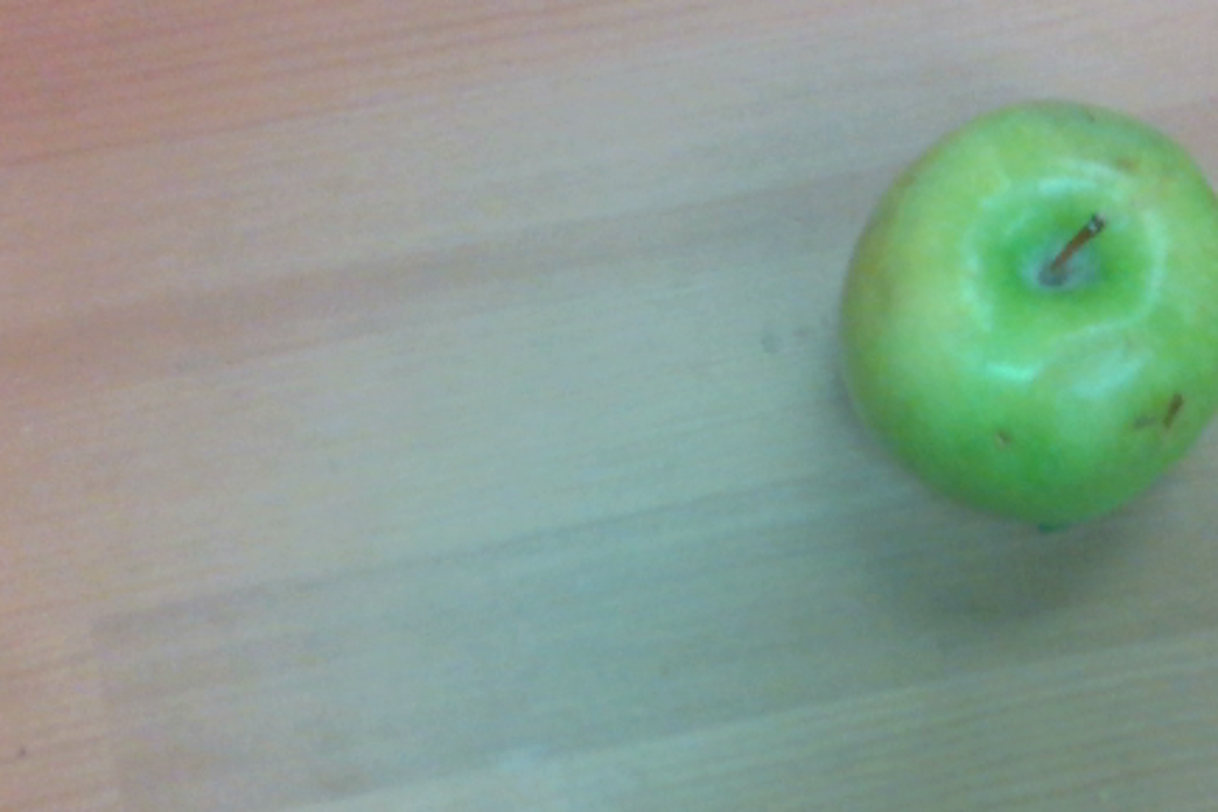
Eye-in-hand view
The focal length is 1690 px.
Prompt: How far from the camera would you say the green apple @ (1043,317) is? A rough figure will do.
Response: Roughly 26 cm from the viewpoint.

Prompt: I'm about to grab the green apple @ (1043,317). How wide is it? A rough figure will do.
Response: About 7 cm.

